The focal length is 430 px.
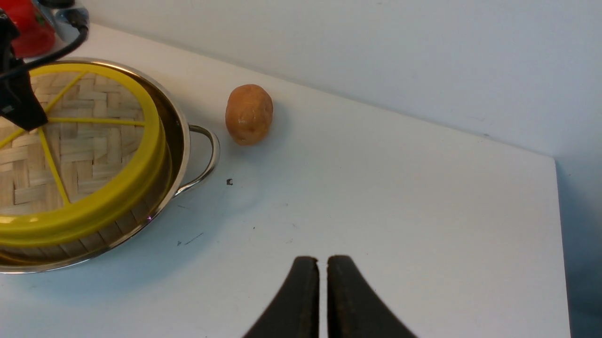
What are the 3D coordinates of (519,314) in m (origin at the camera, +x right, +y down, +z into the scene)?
(0.250, 0.165, 0.512)

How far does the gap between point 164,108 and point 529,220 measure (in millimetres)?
500

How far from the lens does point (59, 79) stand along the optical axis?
478 mm

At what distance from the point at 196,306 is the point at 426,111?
1.395 ft

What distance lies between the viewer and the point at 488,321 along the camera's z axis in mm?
502

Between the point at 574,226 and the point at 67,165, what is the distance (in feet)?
2.67

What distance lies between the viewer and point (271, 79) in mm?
659

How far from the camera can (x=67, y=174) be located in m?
0.41

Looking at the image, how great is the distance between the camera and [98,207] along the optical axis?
405mm

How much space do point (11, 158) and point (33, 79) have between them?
4.39 inches

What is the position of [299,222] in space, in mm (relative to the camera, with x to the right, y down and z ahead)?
(-13, 58, 534)

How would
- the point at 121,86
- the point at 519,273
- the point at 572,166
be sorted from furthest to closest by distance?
1. the point at 572,166
2. the point at 519,273
3. the point at 121,86

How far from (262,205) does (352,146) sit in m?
0.16

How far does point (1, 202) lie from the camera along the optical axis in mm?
396

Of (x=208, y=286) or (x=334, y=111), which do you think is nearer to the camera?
(x=208, y=286)

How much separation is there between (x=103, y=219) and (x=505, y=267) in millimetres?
470

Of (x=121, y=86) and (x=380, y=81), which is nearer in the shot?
(x=121, y=86)

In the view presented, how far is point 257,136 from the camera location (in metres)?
0.56

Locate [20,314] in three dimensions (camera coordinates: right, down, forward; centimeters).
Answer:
(-29.3, 14.0, 43.3)

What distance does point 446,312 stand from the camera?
499 millimetres

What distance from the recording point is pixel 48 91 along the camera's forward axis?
1.522 feet

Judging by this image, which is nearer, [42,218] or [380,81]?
[42,218]

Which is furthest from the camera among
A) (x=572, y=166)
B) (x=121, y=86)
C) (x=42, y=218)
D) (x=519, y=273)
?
(x=572, y=166)
